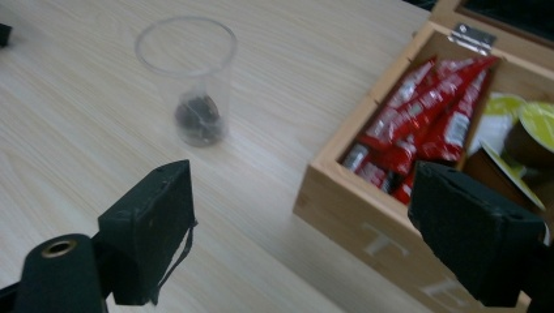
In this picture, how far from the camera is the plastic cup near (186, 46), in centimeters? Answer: 23.6
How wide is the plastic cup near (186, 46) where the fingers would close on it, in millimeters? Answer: 59
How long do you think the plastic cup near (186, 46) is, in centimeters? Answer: 9.6
